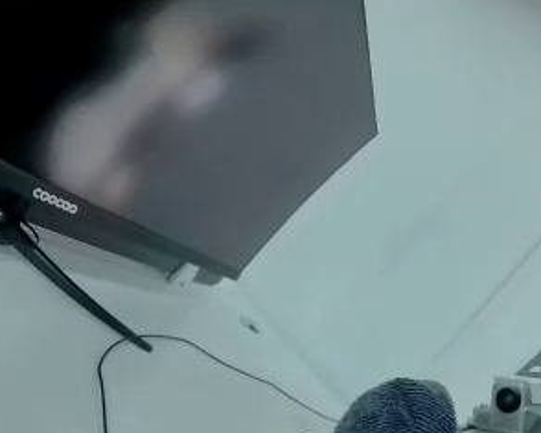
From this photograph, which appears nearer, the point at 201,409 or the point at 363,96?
the point at 201,409

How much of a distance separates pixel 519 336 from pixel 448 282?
26.8 cm

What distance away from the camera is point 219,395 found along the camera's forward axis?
354 mm

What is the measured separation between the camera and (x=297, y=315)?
780mm

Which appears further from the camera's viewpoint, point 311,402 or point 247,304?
point 247,304

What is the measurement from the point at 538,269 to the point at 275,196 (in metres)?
0.761

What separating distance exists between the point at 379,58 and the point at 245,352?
48.44 inches

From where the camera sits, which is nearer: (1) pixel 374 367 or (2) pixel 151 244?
(2) pixel 151 244

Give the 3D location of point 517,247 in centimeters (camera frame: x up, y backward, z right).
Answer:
(-4.4, -60.1, 70.2)

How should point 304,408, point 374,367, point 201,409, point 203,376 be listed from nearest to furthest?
point 201,409 < point 203,376 < point 304,408 < point 374,367

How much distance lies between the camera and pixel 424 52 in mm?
1075

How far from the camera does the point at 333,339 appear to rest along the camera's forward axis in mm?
711

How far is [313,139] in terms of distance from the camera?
411mm

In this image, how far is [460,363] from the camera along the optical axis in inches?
21.28

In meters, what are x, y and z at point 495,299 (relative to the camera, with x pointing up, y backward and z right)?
(-0.199, -0.570, 0.607)

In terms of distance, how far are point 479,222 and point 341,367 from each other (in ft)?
1.998

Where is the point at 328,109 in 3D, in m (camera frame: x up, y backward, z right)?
(0.147, -0.389, 0.070)

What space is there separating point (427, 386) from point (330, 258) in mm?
759

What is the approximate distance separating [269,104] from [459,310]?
2.234 ft

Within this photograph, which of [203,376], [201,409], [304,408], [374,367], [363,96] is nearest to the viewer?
[201,409]

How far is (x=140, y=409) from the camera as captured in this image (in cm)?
24.8

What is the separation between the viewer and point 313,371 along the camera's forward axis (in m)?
0.689

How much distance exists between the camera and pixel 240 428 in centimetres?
31.0
